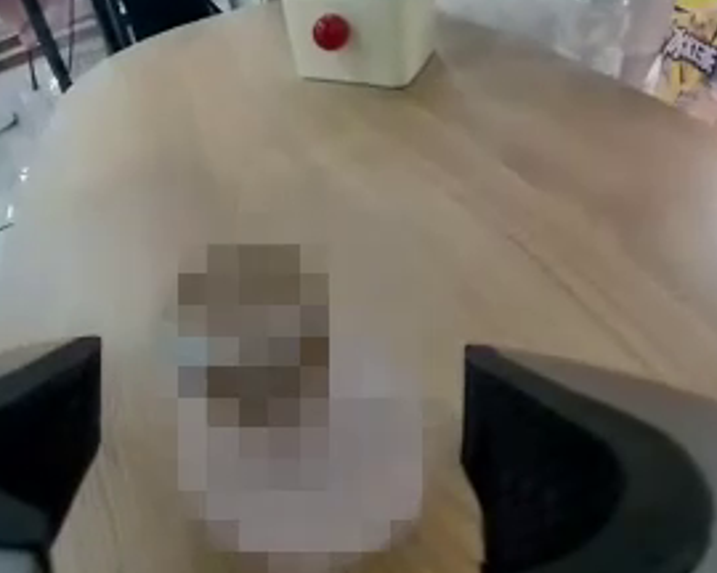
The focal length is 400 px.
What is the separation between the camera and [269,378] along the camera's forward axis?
0.559ft

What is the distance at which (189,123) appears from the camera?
305 millimetres

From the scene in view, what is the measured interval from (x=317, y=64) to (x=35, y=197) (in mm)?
272

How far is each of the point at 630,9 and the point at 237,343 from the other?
0.444 metres

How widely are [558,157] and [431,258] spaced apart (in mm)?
120

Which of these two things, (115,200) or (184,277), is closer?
(184,277)

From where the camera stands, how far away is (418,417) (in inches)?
6.28

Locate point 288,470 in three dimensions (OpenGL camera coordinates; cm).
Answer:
(-2.3, -6.8, -14.9)

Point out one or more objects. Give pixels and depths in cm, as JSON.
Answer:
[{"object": "white box", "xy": [354, 33], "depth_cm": 28.3}]

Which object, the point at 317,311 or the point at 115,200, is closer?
the point at 317,311

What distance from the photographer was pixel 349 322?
18.5cm

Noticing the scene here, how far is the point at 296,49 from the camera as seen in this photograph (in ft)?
1.042

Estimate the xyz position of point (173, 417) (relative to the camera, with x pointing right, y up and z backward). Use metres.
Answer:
(-0.073, -0.057, -0.160)

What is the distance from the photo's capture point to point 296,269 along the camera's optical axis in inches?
8.03

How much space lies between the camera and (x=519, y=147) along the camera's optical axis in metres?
0.253

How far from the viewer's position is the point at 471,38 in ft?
1.228

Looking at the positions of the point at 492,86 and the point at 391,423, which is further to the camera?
the point at 492,86

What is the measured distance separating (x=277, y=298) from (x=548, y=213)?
0.490 feet
